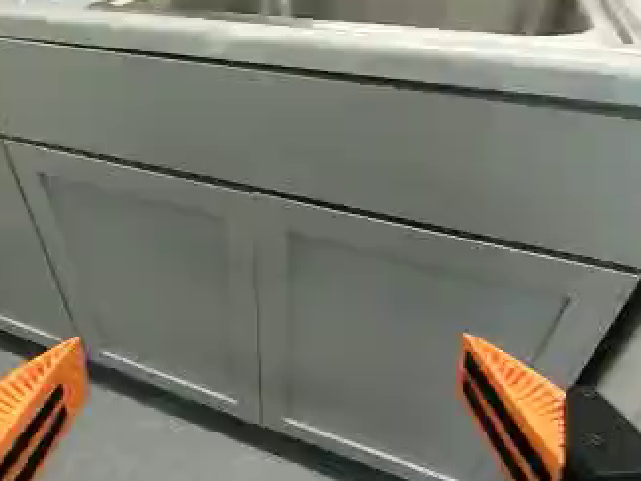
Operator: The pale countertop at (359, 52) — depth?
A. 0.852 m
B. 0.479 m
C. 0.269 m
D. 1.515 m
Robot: B
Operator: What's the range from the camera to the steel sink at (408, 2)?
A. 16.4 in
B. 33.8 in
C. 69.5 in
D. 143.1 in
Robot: B
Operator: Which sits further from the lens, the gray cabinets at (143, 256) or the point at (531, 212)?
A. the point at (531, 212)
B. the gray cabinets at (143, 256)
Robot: B
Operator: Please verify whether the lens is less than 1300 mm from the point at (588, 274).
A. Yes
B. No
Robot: A
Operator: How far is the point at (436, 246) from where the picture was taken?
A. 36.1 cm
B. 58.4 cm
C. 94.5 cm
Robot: B
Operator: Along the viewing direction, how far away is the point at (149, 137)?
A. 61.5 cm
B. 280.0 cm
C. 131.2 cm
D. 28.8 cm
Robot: A
